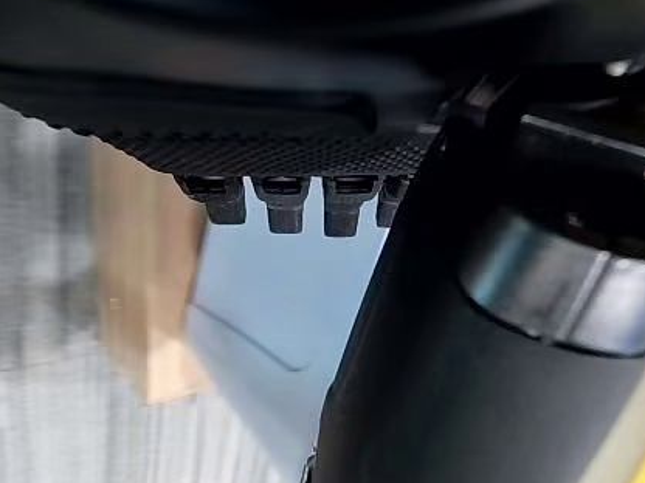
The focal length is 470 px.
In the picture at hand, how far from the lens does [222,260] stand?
491 mm

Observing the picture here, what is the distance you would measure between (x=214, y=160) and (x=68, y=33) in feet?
0.145

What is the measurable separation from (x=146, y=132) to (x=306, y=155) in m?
0.029

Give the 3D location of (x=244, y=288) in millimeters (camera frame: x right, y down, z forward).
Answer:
(-76, 47, 455)

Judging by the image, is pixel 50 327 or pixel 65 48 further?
pixel 50 327

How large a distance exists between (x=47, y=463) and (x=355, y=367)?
0.788 meters

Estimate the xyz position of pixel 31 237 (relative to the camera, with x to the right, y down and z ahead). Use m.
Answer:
(-0.349, -0.004, 0.565)

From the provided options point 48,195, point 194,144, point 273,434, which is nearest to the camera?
point 194,144

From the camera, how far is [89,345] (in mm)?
655

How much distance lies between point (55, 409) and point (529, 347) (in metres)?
0.757

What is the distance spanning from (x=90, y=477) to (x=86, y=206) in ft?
1.448

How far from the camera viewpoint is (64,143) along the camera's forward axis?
1.824 feet

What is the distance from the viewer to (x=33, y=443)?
2.112ft

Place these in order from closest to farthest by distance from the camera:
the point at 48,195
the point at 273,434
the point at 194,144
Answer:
the point at 194,144 < the point at 273,434 < the point at 48,195

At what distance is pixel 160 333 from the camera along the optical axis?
21.03 inches

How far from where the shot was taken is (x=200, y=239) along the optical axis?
52.6cm

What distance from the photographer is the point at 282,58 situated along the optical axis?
5.0 cm

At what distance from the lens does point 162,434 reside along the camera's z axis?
790 millimetres

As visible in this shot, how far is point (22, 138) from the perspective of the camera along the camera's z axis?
528 mm

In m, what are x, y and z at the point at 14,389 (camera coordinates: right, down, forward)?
(-0.403, 0.195, 0.604)

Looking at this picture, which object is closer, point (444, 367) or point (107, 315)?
point (444, 367)

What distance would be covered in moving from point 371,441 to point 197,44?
0.172 feet

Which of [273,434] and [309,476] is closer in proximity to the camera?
[309,476]
